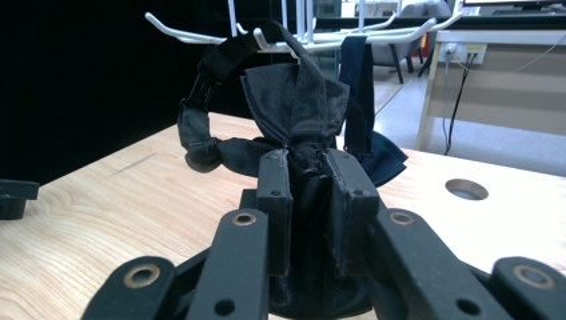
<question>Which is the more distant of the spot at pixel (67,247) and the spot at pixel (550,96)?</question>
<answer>the spot at pixel (550,96)</answer>
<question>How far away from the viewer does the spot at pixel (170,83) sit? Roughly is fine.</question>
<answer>approximately 1285 mm</answer>
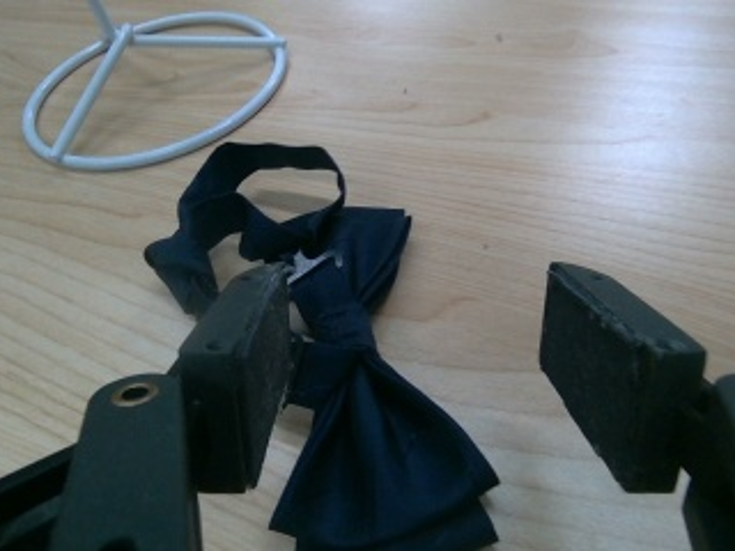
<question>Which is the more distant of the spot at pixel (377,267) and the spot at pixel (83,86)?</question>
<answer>the spot at pixel (83,86)</answer>
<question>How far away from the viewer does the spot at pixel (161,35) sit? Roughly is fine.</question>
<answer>approximately 282 mm</answer>
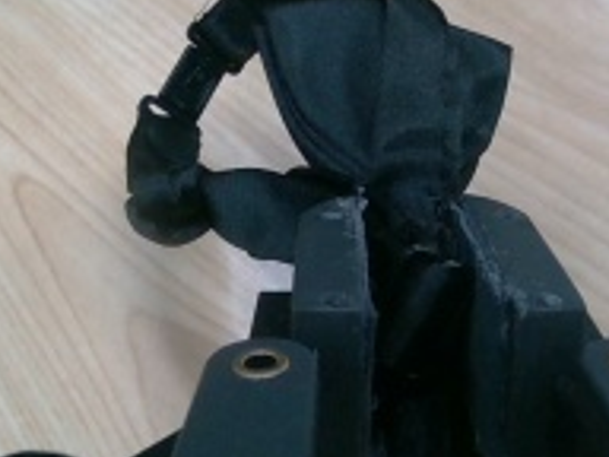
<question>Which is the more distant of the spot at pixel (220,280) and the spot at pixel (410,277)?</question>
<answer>the spot at pixel (220,280)</answer>
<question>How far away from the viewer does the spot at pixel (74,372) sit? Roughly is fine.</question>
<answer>approximately 153 mm</answer>
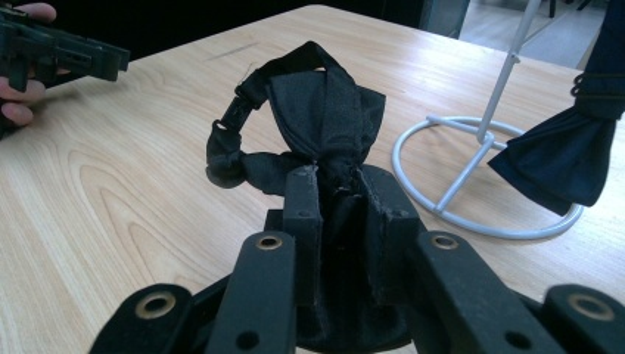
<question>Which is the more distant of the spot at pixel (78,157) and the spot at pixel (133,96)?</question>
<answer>the spot at pixel (133,96)</answer>
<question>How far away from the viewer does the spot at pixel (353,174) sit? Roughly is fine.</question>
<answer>approximately 103 mm</answer>
